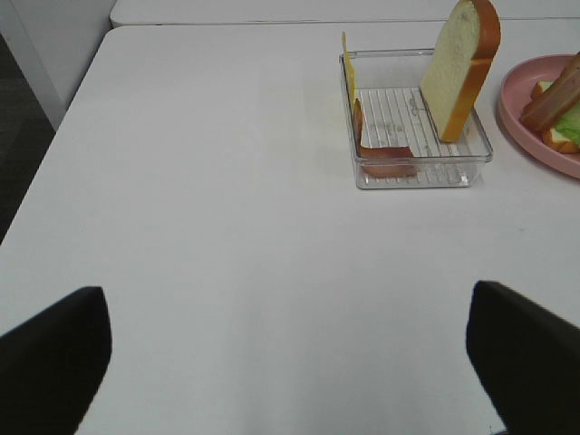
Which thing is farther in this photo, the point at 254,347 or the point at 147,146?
the point at 147,146

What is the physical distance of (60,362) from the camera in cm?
9.6

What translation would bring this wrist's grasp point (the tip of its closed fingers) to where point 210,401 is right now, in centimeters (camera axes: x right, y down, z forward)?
(-5.7, 11.9, 21.2)

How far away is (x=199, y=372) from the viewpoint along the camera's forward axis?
34.6cm

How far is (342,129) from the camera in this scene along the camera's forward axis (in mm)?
530

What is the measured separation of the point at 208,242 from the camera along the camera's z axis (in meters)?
0.426

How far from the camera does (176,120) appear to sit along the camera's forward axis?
0.542m

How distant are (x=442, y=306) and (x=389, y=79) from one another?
312mm

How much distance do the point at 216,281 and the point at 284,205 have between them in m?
0.106

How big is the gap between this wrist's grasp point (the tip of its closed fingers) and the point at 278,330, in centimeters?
25.9

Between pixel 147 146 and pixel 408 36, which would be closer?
pixel 147 146

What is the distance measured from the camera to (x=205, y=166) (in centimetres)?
49.1

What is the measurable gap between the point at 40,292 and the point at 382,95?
1.428ft

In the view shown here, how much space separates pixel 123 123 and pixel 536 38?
0.578 meters

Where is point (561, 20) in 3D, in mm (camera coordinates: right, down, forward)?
(410, -266, 677)

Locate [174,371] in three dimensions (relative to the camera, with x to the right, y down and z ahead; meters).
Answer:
(-0.088, 0.134, 0.348)

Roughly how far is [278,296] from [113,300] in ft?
0.465

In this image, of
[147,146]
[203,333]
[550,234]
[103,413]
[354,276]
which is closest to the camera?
[103,413]

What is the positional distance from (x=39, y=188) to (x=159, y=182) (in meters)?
0.124

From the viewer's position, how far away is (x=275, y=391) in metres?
0.337

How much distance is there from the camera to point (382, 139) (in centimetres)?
51.8

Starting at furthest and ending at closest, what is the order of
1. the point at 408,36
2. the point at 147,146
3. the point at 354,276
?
the point at 408,36 > the point at 147,146 > the point at 354,276

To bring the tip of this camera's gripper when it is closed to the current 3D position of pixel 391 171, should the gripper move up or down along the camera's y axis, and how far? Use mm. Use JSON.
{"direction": "up", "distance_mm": 58}

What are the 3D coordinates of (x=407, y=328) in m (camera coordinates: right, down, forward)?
(0.097, 0.107, 0.368)

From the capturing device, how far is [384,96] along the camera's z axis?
569 millimetres

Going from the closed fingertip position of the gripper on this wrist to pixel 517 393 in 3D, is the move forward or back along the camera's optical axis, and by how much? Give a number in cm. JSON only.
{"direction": "back", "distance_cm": 2.0}

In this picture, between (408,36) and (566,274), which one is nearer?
(566,274)
